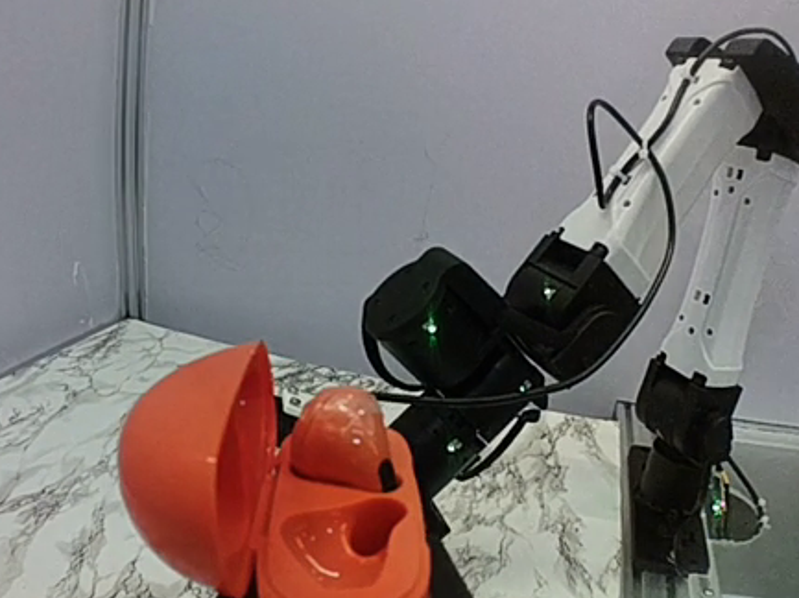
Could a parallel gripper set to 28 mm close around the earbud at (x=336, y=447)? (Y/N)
Y.
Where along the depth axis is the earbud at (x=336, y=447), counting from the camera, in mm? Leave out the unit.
83
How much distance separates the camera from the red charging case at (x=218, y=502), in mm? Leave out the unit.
62
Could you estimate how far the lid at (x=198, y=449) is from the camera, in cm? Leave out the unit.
6.5
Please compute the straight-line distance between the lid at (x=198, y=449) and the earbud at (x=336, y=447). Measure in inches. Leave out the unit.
1.0
